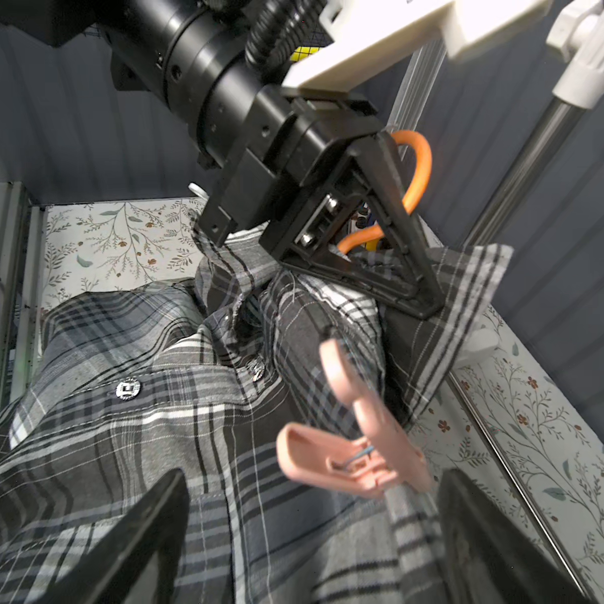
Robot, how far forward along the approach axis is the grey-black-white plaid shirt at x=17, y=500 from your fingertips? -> ~0.047 metres
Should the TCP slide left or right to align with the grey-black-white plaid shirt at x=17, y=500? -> left
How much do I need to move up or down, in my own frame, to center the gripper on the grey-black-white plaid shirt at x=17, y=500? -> down: 0.076 metres
